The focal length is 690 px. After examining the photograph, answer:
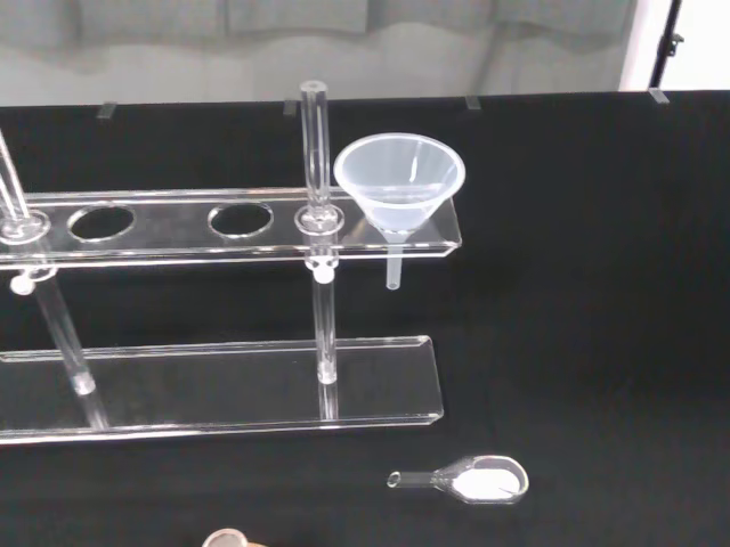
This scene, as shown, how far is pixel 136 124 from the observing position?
97.8cm

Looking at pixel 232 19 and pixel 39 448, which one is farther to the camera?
pixel 232 19

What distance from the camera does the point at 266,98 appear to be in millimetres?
1216

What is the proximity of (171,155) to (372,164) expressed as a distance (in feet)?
1.634

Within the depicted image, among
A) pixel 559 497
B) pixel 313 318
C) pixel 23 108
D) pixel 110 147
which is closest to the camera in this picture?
pixel 559 497

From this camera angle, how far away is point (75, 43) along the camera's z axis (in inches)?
44.11

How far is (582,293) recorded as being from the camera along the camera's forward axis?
719mm

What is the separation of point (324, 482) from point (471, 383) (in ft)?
0.534

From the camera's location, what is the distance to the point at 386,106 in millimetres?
1029

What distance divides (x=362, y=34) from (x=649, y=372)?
0.771 metres

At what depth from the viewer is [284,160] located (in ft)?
2.997

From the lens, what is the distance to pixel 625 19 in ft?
3.994

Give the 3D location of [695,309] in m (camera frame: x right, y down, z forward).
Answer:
(0.327, 0.035, 0.703)

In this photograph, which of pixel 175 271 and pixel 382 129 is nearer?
pixel 175 271

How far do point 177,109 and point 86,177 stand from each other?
0.195 metres

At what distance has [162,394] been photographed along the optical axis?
61.3 centimetres

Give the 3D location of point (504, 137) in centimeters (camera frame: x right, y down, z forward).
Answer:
(18.8, -19.0, 96.2)

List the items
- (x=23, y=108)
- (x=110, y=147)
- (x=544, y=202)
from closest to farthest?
(x=544, y=202) < (x=110, y=147) < (x=23, y=108)

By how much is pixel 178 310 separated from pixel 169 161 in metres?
0.290

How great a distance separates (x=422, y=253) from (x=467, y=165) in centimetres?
45.5

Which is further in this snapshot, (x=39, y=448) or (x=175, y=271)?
(x=175, y=271)

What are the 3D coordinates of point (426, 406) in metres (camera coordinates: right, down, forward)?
(0.050, 0.115, 0.605)

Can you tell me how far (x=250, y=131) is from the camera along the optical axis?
0.969 metres
